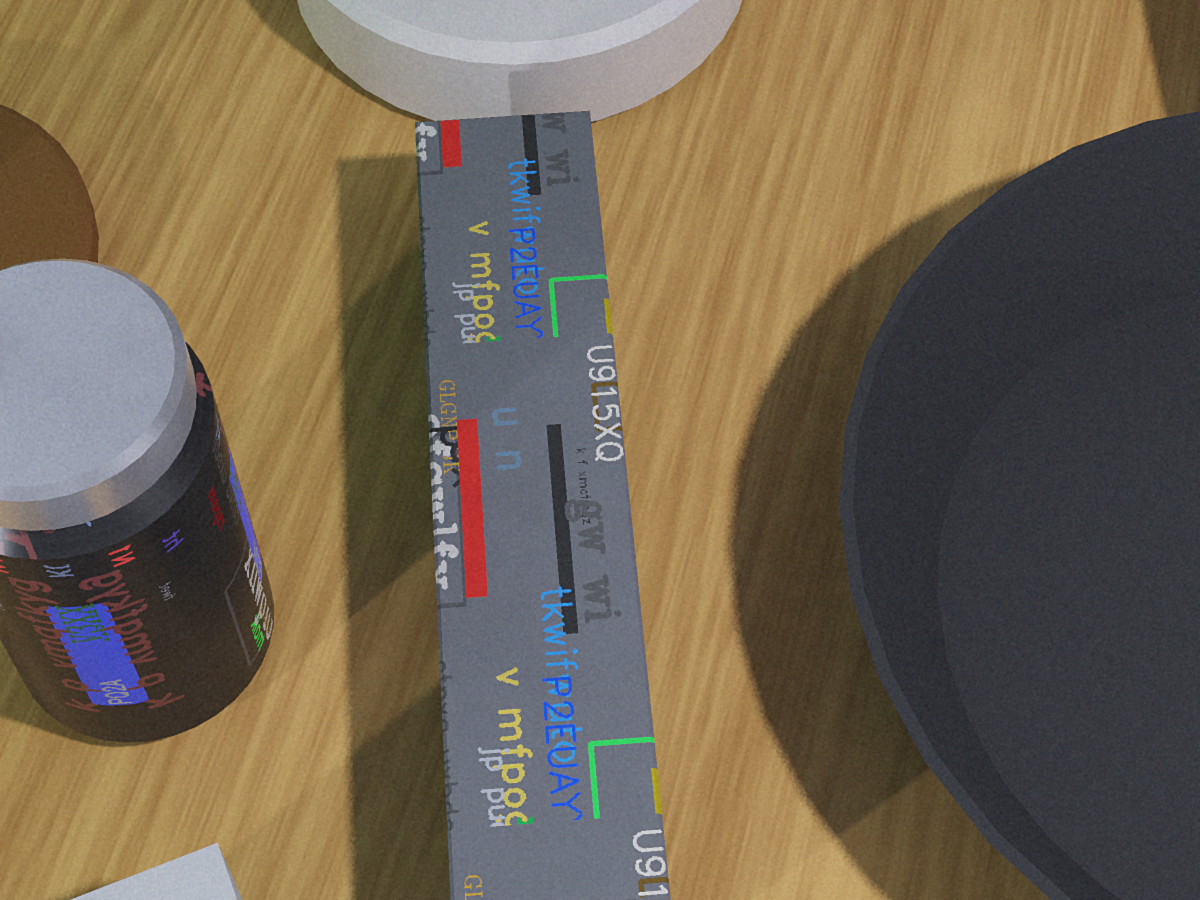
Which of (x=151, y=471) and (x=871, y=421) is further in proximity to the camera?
(x=871, y=421)

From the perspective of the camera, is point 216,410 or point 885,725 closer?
point 216,410

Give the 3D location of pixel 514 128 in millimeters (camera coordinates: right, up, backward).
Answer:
(-21, 81, -529)

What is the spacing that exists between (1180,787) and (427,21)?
0.270 m

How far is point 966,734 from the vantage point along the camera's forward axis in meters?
0.472

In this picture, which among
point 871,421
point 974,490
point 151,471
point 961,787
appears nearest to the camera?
point 151,471

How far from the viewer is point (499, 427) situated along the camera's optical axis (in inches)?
19.02

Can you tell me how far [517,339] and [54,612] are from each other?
0.129m

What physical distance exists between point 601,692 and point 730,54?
0.222 meters

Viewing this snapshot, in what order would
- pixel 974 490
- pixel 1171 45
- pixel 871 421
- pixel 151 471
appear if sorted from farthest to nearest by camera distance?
pixel 1171 45
pixel 974 490
pixel 871 421
pixel 151 471

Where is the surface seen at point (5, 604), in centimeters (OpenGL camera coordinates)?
(-12.1, -3.1, -42.8)

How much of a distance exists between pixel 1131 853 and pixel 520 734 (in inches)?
5.49

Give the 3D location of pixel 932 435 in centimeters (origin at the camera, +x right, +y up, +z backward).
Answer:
(8.0, 0.3, -50.8)

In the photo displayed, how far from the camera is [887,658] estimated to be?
0.447m

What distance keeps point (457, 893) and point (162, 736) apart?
9.2 centimetres

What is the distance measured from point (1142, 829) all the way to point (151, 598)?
223mm

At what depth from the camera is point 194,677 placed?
46.4 centimetres

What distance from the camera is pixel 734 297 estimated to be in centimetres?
55.1

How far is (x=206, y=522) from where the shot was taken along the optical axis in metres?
0.428

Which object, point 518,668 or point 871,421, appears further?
point 871,421

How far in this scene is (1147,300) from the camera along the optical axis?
0.543 metres

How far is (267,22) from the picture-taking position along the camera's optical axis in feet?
1.974

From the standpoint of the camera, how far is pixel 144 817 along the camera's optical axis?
0.477 meters
